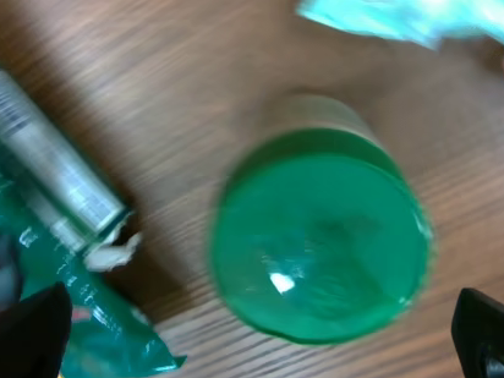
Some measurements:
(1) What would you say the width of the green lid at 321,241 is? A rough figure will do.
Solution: 0.06 m.
